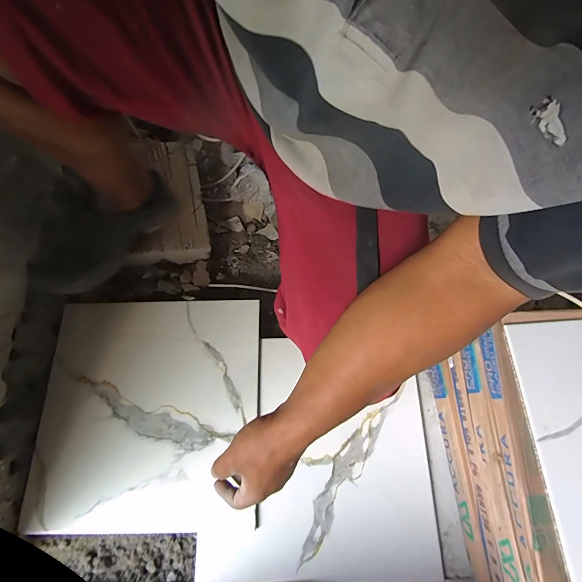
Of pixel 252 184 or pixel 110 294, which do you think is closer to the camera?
pixel 110 294

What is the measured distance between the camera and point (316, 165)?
0.338 m

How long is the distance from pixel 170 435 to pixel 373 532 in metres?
0.389

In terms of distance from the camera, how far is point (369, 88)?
0.656 ft

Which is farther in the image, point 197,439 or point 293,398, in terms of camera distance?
point 197,439

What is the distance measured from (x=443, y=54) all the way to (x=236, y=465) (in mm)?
364

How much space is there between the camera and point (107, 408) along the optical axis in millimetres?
623

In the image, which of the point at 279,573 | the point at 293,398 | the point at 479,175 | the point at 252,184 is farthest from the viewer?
the point at 252,184

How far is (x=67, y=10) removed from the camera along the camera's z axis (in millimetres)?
248

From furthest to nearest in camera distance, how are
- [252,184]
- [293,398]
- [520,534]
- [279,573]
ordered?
[252,184], [279,573], [520,534], [293,398]

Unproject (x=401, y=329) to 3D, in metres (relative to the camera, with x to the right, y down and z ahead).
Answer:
(0.094, 0.033, 0.281)

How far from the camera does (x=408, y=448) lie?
0.602 m

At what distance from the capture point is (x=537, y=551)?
0.376 m

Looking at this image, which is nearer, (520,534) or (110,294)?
(520,534)

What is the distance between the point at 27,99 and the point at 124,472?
57.2 centimetres

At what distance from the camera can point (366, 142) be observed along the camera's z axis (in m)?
0.261

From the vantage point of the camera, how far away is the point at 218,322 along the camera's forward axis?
0.672 m

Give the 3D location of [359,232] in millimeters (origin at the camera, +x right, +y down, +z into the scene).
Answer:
(75, -65, 363)

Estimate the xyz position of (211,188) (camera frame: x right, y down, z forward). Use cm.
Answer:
(-20.7, -26.7, 85.8)

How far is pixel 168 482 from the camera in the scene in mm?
580

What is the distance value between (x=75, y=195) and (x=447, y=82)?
79.4cm

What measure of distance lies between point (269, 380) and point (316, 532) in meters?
0.261

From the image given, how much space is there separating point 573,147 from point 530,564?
46.4cm
